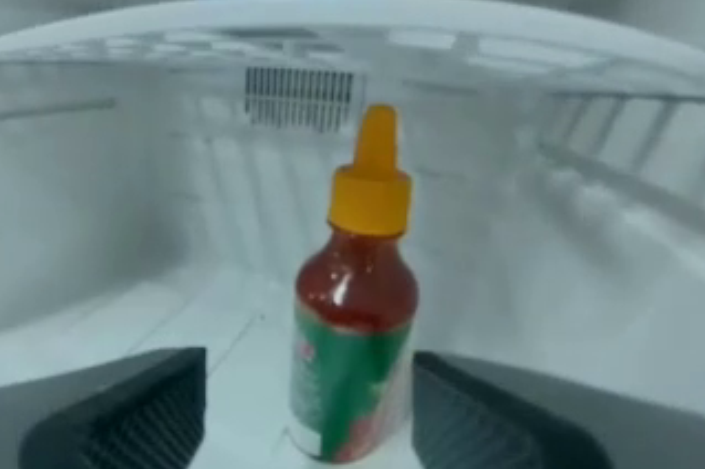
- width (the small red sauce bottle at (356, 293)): 2.0 inches
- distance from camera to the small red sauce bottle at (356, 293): 4.9 inches
